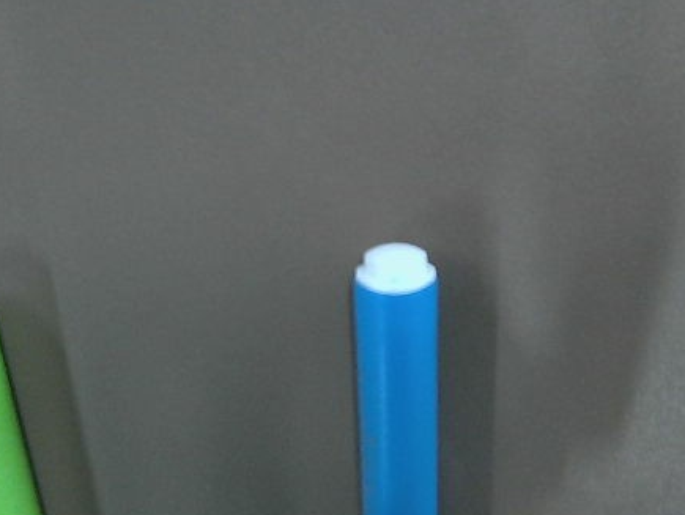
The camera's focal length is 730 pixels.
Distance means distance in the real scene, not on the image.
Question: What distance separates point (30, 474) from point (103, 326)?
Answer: 4.2 centimetres

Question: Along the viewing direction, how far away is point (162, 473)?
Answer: 16.9 centimetres

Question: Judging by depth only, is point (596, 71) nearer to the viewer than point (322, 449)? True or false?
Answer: True

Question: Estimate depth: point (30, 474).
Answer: 17.0 centimetres

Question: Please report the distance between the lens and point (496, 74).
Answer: 13.3 centimetres

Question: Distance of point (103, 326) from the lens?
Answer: 15.9 centimetres

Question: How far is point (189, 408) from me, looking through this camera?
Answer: 16.3 centimetres

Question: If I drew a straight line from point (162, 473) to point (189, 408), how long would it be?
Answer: 1.8 centimetres

